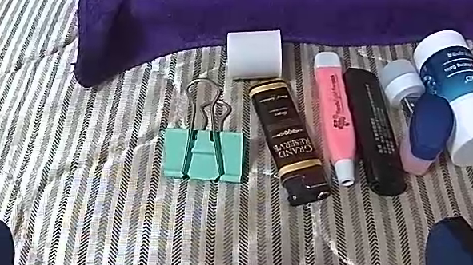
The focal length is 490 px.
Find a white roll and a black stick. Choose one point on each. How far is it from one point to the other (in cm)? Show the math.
White roll: at (254, 52), depth ≈ 28.0 cm
Black stick: at (375, 128), depth ≈ 25.5 cm
Offset across the image ≈ 7.7 cm
Depth offset = 28.0 - 25.5 = 2.5 cm
Total distance = √(offset across the image² + depth offset²) = √(7.7² + 2.5²) = 8.1 cm
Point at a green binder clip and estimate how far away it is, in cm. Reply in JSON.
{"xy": [204, 153], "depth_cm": 25.4}
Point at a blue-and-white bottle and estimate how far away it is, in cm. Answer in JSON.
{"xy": [459, 97], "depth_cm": 24.2}
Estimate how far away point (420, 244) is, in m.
0.22
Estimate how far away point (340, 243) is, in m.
0.23
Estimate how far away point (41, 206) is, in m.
0.25
